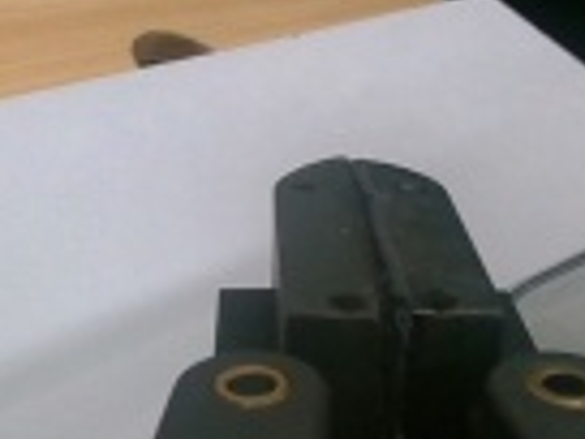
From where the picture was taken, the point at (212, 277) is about 0.302 metres away.
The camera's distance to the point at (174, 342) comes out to 0.274 metres.
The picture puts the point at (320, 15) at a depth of 0.521 metres.
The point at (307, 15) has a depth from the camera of 0.514 metres.
